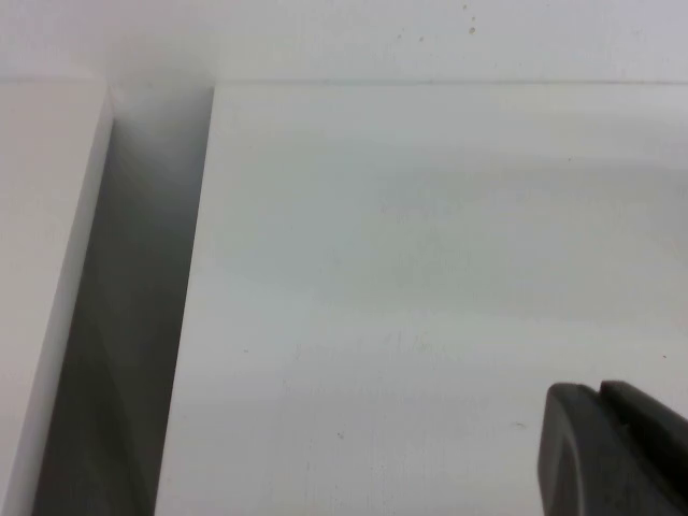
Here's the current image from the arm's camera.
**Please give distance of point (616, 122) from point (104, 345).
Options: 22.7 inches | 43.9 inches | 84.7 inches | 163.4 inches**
22.7 inches

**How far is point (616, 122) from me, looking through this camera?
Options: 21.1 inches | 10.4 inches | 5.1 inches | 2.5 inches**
21.1 inches

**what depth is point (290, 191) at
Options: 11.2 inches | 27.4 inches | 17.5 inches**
17.5 inches

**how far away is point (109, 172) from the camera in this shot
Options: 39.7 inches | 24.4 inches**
24.4 inches

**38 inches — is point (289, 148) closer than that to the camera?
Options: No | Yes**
Yes

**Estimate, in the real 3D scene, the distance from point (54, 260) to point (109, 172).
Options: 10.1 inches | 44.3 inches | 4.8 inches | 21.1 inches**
10.1 inches

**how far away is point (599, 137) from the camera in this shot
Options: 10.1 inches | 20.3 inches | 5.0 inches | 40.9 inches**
20.3 inches

